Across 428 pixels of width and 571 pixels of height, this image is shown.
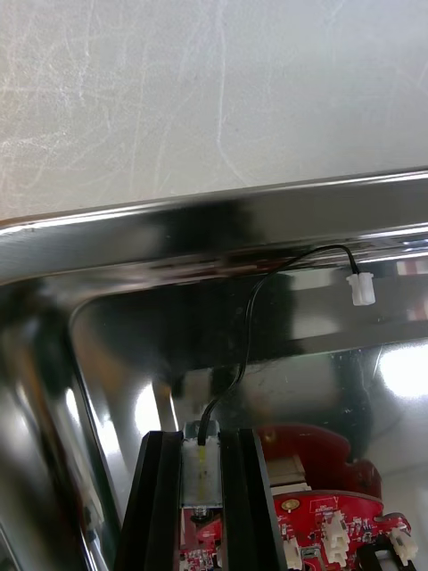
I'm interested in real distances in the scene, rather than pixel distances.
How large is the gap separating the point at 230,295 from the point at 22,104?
76 mm

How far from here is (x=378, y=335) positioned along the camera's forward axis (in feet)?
0.38

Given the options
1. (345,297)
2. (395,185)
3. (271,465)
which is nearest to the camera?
(395,185)

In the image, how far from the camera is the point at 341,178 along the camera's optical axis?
0.07 meters

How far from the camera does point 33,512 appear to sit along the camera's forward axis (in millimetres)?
103

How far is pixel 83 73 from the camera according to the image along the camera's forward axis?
87mm

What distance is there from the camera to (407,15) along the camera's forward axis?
0.284 ft

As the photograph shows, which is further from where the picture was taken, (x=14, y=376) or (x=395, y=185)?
(x=14, y=376)

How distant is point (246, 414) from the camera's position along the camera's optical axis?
122 millimetres

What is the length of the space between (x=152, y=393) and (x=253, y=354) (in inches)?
1.42

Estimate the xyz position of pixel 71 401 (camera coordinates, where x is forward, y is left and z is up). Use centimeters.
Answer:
(11.3, 4.3, -4.0)

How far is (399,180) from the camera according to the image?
6.8cm

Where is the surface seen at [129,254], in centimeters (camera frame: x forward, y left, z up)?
(7.1, 1.5, 0.4)

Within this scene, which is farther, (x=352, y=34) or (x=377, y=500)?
(x=377, y=500)

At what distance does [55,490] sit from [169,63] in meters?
0.13

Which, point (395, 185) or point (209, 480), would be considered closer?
point (395, 185)

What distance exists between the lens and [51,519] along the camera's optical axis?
0.11 metres

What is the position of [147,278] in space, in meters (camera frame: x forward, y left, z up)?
(0.102, 0.017, -0.001)

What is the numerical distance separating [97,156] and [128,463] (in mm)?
105

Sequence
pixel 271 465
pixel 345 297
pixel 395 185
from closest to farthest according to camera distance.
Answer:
pixel 395 185
pixel 345 297
pixel 271 465

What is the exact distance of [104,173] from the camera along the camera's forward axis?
9.6cm

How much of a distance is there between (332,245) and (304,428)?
0.07 meters
